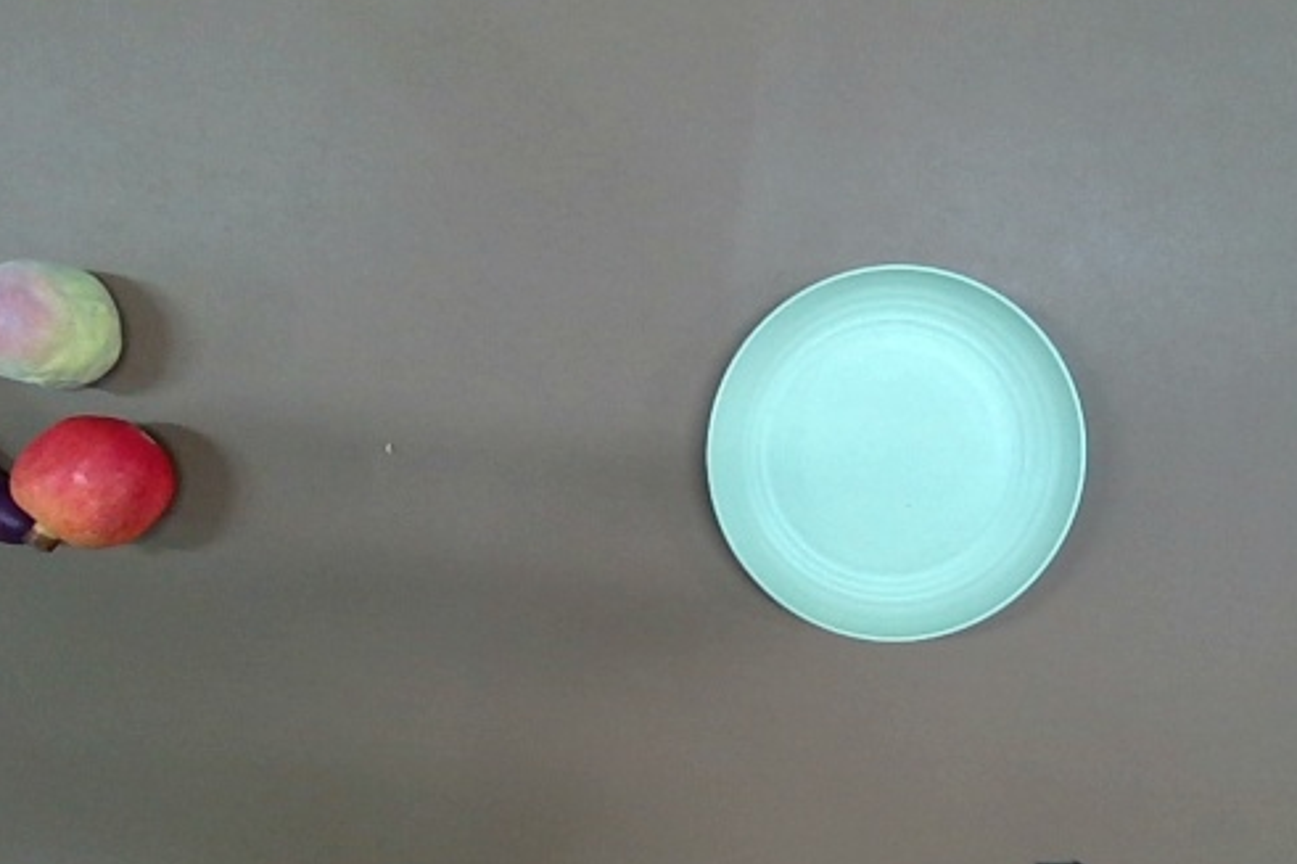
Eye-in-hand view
<question>how wide is the green plate located at x=896, y=442, more than 17 cm?</question>
<answer>Yes.</answer>
<question>What is the direct line distance between the red fruit located at x=93, y=479 and the green plate located at x=896, y=442? Roughly is fine.</question>
<answer>Roughly 47 cm.</answer>
<question>depth from camera for the red fruit located at x=93, y=479
Roughly is fine.</question>
<answer>Roughly 58 cm.</answer>
<question>The green plate located at x=896, y=442 — depth? Roughly is fine.</question>
<answer>Roughly 62 cm.</answer>
